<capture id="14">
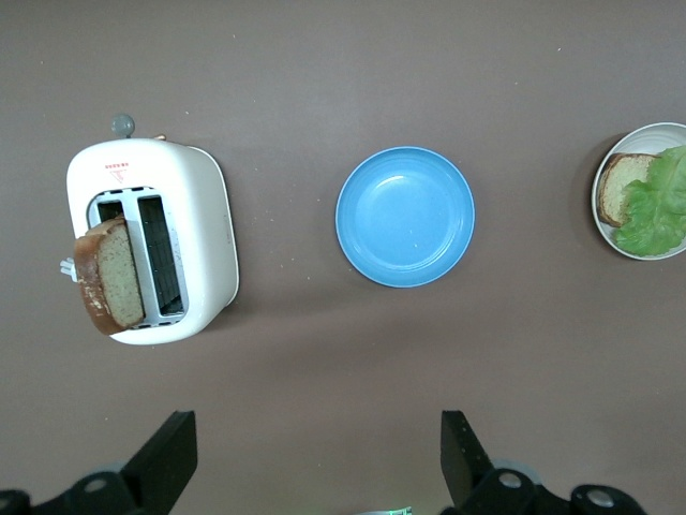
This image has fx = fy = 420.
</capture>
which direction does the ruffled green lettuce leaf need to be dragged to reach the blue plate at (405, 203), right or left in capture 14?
left
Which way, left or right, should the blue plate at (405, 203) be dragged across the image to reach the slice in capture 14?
left
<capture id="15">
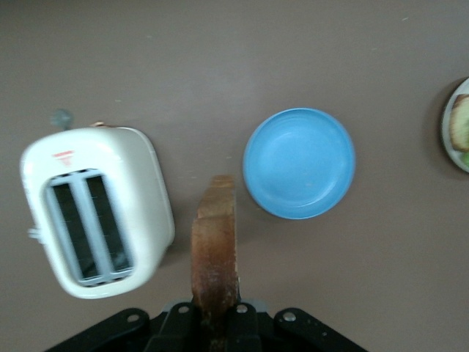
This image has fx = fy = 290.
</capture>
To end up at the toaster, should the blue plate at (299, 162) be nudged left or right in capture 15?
left
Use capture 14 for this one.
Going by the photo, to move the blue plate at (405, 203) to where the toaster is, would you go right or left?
left
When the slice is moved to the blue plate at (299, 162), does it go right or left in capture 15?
right
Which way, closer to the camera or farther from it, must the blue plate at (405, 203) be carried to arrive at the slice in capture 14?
closer
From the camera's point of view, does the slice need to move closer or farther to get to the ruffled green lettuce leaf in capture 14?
farther
